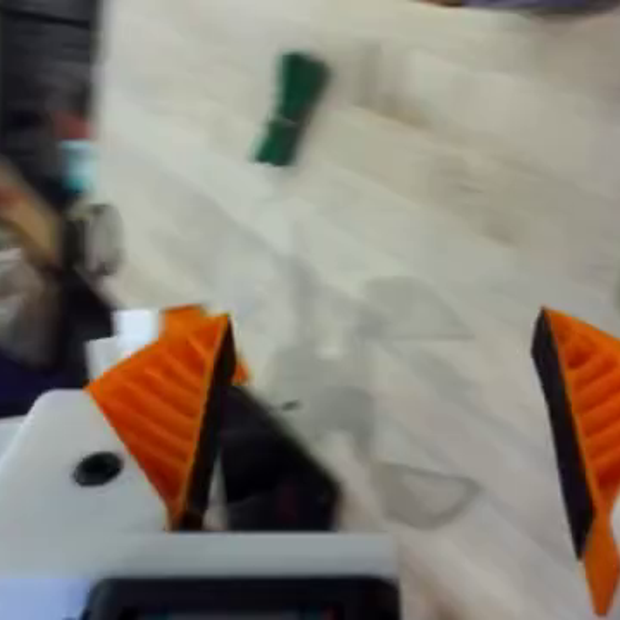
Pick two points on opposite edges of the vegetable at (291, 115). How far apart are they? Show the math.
Real size ≈ 9.1 cm
Edges: (277, 166), (308, 56)
Size in pixels = sqrt((308 - 277)^2 + (166 - 56)^2) = 114 px
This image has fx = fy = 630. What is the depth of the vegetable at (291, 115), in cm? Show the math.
Distance from the camera = focal length * real size / size in pixels = 630 * 9.1 / 114 = 50.3 cm
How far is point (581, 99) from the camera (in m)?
0.335
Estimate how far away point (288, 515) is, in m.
0.564
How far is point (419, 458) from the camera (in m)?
0.451
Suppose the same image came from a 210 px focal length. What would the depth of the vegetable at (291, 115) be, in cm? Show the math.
Distance from the camera = focal length * real size / size in pixels = 210 * 9.1 / 114 = 16.8 cm
